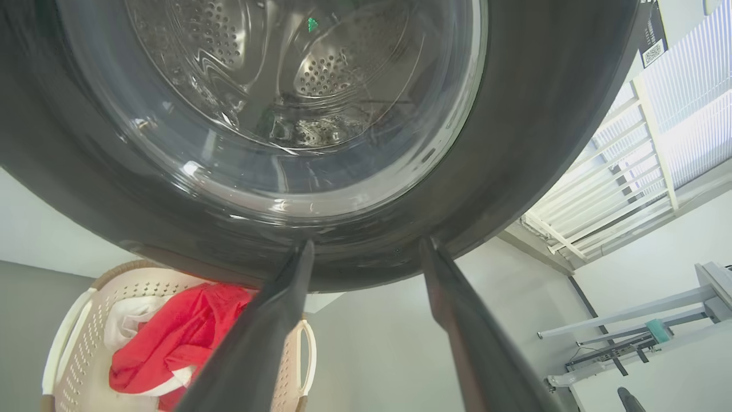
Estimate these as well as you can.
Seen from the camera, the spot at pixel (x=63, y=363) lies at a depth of 29.3 cm.
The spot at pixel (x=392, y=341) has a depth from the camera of 83.2 cm.
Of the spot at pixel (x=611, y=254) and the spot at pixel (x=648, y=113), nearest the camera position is the spot at pixel (x=648, y=113).
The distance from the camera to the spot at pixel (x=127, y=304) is 40.2 cm.
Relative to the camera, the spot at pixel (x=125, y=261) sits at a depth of 39.4 cm.
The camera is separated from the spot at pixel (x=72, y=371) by 31.1 cm.
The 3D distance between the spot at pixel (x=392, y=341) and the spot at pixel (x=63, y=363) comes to 71.0 cm.
